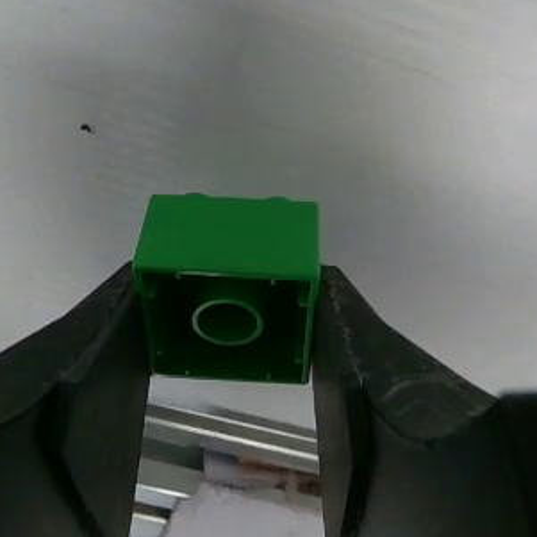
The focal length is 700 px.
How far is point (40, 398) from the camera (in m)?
0.077
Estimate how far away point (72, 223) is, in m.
0.163
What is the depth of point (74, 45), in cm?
13.6
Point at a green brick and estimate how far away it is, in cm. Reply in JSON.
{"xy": [225, 266], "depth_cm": 12.1}
